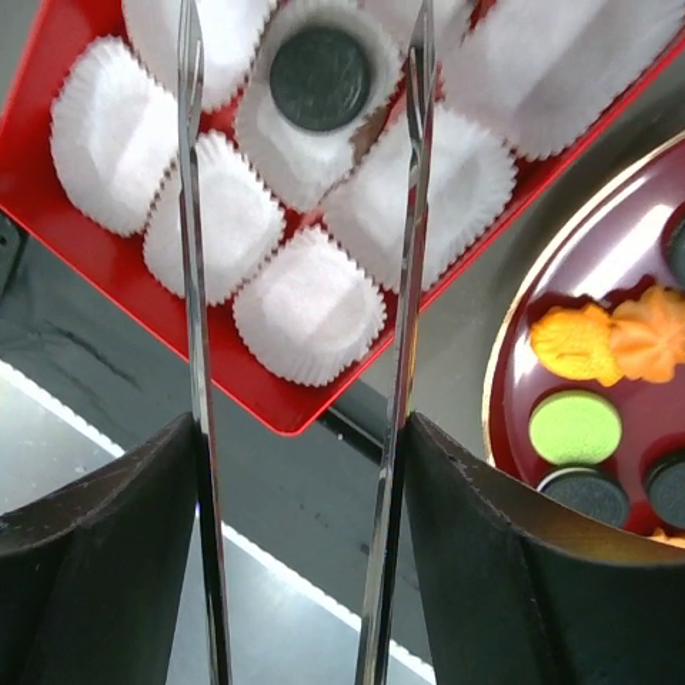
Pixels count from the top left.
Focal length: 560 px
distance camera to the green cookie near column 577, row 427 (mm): 288
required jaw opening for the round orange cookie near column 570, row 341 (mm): 32
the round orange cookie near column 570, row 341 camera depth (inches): 10.3
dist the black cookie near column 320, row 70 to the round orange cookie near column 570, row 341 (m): 0.169
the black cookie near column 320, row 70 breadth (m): 0.045
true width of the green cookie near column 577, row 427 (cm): 4.4
